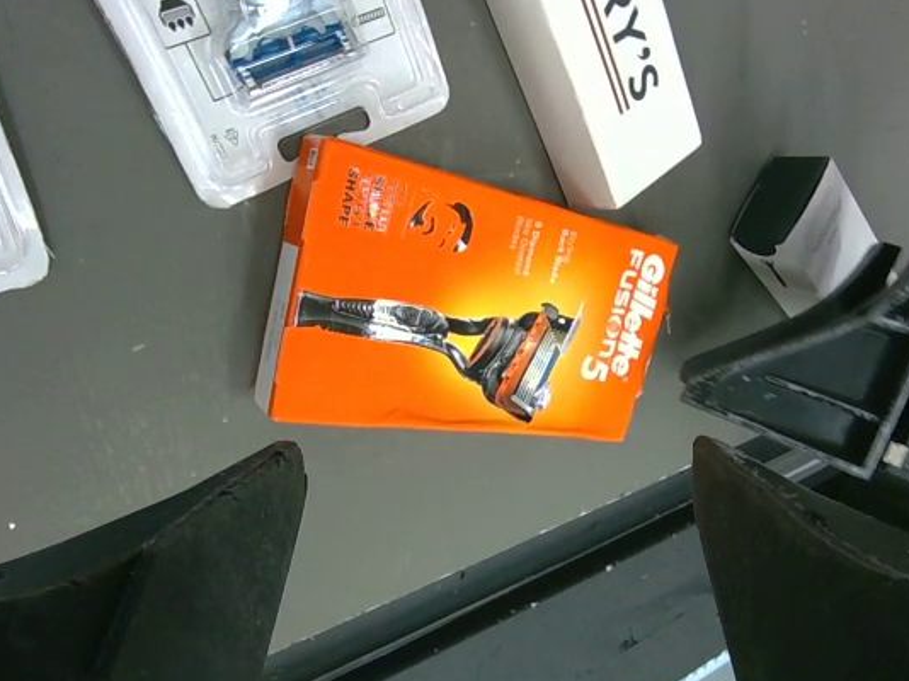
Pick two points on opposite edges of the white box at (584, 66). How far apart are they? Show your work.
Physical size ~ 6.4 cm
Edge pixels: (524, 91), (671, 32)
Apparent size = sqrt((671 - 524)**2 + (91 - 32)**2) = 158 px
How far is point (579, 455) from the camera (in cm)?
34.9
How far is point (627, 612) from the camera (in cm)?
39.8
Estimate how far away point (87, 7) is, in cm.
19.5
